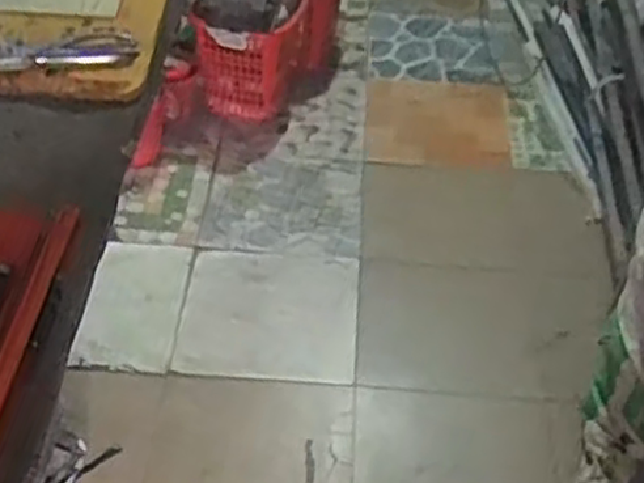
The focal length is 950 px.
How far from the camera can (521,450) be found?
2.046 m

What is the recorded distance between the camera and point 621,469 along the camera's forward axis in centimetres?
183.5

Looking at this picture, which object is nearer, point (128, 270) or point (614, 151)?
point (128, 270)

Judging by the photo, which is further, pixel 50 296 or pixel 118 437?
pixel 118 437

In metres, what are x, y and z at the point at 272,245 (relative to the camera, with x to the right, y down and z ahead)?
(-0.124, 0.011, 2.377)

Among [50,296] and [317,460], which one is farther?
[317,460]

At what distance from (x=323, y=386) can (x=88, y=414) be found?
502mm

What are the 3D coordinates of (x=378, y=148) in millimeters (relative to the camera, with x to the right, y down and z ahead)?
(159, -261, 2702)

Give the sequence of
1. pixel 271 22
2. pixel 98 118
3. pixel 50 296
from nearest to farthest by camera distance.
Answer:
1. pixel 50 296
2. pixel 98 118
3. pixel 271 22

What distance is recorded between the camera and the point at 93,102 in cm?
95.9

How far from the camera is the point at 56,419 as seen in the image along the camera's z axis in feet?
6.119

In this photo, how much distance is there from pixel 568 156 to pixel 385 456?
1189 mm

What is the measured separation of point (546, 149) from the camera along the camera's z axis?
9.227 ft

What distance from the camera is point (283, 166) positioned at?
2.596 meters

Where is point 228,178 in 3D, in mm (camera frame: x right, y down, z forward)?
(-251, -166, 2532)

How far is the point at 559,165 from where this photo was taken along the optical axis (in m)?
2.737

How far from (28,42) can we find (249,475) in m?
1.114

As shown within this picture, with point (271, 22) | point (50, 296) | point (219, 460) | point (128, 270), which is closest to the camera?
point (50, 296)

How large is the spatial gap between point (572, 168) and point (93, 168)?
2.043 m

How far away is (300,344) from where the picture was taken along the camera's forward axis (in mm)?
2142

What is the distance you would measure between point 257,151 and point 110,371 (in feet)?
2.807

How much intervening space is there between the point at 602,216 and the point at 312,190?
0.779 m

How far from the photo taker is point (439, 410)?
2.076 metres
